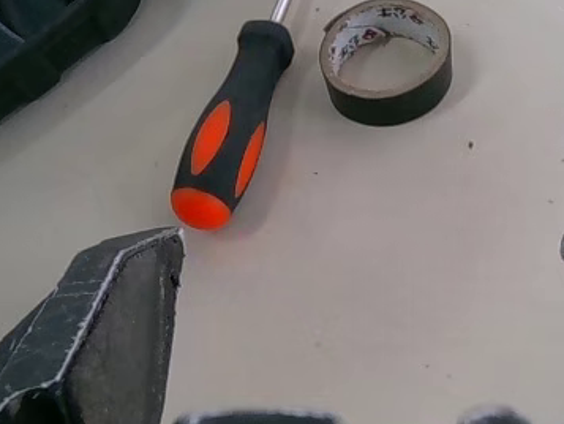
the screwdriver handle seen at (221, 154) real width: 0.024 metres.
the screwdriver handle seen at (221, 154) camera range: 0.224 metres.
